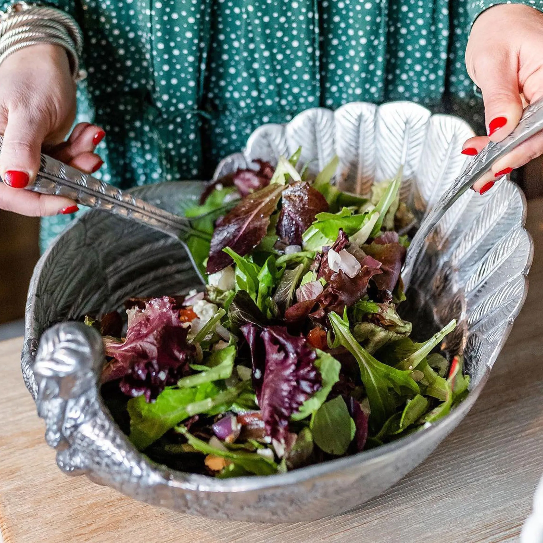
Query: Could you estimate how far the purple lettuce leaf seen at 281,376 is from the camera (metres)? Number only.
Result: 0.460
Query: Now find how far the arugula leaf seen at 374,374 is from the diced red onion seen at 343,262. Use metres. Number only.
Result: 0.082
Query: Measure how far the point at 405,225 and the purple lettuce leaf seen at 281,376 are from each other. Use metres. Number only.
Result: 0.226
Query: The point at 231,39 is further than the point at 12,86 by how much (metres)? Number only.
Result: 0.118
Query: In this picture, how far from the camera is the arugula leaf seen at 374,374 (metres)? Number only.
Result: 0.492
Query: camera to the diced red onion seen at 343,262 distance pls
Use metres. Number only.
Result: 0.533
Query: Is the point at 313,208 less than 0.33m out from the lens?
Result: No
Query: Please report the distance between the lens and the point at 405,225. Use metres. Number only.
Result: 0.638
